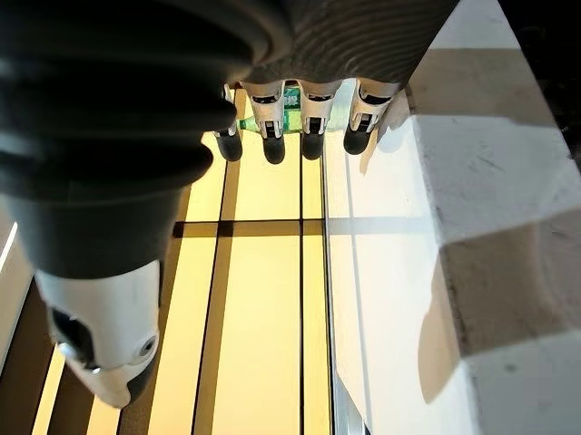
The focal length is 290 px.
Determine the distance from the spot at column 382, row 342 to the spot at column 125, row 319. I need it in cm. 9.8 centimeters
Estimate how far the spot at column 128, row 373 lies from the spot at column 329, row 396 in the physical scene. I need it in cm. 50.9 centimeters
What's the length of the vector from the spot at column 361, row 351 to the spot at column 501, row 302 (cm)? 11.5 centimeters
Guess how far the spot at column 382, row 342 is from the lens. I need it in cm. 11.9 centimeters
